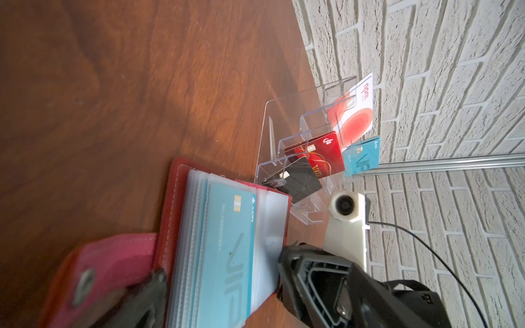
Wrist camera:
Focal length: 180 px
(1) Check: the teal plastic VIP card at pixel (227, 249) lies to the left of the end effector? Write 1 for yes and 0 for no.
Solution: 1
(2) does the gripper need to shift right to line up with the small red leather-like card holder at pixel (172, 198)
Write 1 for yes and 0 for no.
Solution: 0
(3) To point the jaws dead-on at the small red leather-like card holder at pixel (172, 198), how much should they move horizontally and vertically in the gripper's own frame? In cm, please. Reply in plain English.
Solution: The in-plane displacement from the gripper axis to the small red leather-like card holder at pixel (172, 198) amounts to 4.6 cm left and 2.9 cm up.
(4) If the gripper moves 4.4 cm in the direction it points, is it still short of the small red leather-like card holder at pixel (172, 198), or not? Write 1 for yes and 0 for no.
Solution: 0
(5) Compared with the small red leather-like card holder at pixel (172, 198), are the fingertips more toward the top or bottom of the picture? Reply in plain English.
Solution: The fingertips are closer to the bottom edge than the small red leather-like card holder at pixel (172, 198).
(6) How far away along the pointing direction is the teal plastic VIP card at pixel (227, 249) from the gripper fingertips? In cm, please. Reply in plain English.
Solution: The approach-axis offset between the TCP and the teal plastic VIP card at pixel (227, 249) is 2.2 cm.
